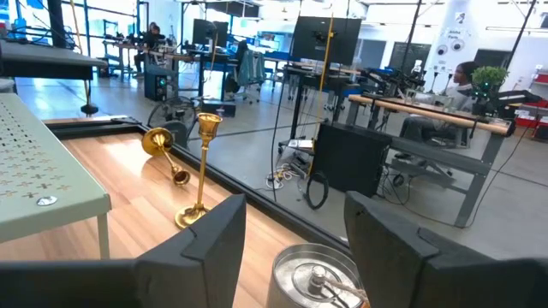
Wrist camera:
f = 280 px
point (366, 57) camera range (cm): 473
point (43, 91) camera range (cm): 392
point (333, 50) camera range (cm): 257
